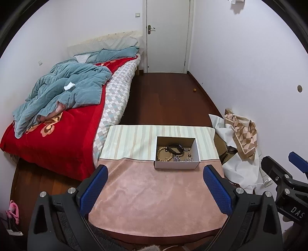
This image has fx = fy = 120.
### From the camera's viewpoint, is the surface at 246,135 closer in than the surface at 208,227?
no

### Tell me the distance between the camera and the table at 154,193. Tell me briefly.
I'd say 16.2 inches.

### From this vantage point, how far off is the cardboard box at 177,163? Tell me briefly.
Depth: 17.1 inches.

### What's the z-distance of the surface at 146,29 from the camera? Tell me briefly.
Roughly 61.7 inches from the viewpoint.

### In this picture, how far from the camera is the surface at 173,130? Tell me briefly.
Roughly 24.6 inches.

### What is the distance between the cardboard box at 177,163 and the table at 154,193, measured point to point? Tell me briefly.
I get 5.8 inches.

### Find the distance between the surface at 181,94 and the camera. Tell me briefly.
About 67.1 inches.

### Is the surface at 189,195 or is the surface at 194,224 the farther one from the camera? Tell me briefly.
The surface at 189,195, I'd say.

